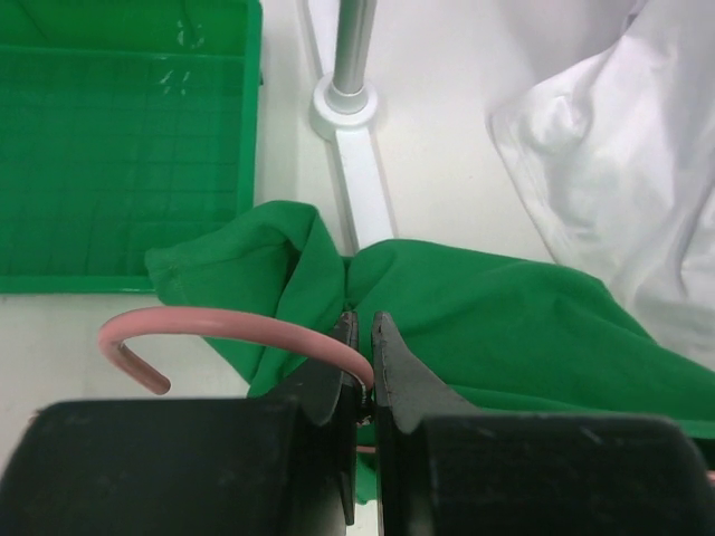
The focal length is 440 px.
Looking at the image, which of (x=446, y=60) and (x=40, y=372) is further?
(x=446, y=60)

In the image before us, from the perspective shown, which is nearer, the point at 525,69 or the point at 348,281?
the point at 348,281

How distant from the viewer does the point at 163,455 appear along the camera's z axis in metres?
0.032

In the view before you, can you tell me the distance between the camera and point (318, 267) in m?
0.299

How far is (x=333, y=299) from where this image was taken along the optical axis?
30.4cm

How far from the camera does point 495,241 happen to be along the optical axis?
0.370 meters

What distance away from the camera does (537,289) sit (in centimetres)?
32.4

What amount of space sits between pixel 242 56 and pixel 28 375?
0.307 meters

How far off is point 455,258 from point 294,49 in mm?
249

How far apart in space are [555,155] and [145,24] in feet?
1.179

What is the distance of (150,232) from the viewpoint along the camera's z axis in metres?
0.341

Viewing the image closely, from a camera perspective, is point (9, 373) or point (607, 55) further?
point (607, 55)

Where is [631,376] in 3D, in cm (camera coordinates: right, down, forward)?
(19.2, 7.7, 30.9)

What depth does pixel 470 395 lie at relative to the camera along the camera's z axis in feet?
0.949

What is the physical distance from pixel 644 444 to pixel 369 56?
0.437 m

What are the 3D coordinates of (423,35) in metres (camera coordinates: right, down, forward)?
(0.060, -0.230, 0.426)

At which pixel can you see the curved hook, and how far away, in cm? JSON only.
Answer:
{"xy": [222, 325], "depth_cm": 8.1}

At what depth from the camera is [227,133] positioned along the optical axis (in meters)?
0.372
